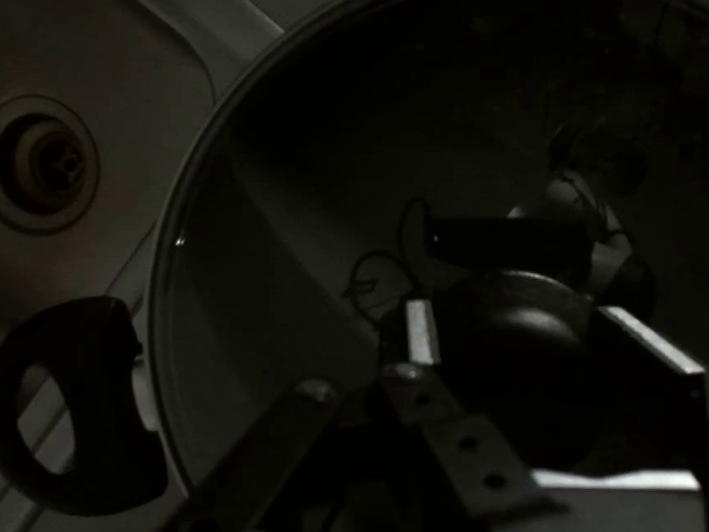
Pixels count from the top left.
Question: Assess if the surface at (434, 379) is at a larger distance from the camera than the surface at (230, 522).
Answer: yes

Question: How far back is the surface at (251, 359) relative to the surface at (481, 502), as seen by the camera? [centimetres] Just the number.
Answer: 15.8

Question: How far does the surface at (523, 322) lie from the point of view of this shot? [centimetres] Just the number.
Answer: 15.4

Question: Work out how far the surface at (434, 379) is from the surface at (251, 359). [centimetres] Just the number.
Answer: 13.1

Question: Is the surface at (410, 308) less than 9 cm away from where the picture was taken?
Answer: no

